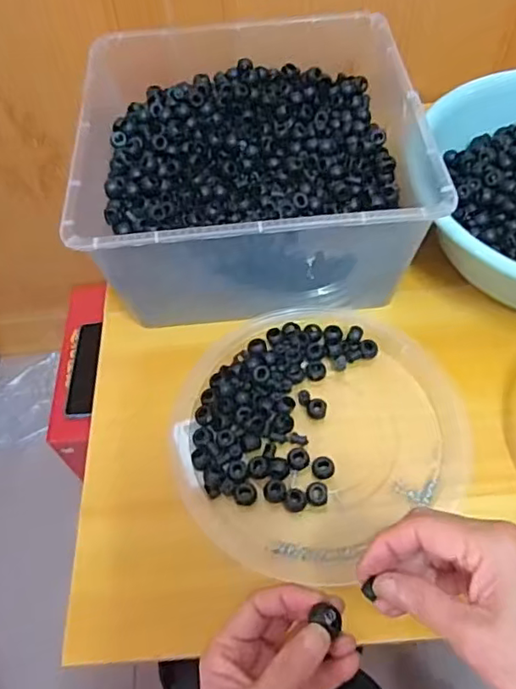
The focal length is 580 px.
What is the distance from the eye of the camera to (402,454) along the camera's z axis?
0.475m

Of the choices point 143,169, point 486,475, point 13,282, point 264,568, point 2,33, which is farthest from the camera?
point 13,282

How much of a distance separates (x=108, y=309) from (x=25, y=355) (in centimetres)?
63.6

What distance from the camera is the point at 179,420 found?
48.7cm

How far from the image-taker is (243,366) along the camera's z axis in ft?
1.668

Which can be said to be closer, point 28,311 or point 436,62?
point 436,62

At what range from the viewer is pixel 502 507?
45.9 centimetres

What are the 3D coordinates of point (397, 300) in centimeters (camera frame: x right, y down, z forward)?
(13.2, -4.2, 54.8)

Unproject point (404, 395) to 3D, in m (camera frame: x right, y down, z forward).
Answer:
(0.127, 0.044, 0.503)

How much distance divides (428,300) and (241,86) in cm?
29.2

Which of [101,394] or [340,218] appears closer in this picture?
[340,218]

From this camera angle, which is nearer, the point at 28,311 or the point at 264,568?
the point at 264,568

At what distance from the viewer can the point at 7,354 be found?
3.622 ft

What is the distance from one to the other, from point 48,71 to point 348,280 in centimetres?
43.3

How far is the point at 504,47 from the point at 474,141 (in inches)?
6.13

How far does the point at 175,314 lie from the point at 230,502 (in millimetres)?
183

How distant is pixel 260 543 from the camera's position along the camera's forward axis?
438 millimetres

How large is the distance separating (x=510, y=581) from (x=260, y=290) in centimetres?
34.9

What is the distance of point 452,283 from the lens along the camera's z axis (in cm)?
55.2

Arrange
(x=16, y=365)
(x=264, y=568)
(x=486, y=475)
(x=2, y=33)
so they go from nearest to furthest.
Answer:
(x=264, y=568), (x=486, y=475), (x=2, y=33), (x=16, y=365)

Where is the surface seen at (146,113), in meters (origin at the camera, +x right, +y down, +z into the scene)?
(-0.112, -0.231, 0.577)

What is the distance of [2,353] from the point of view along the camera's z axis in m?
1.099

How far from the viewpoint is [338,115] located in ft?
1.997
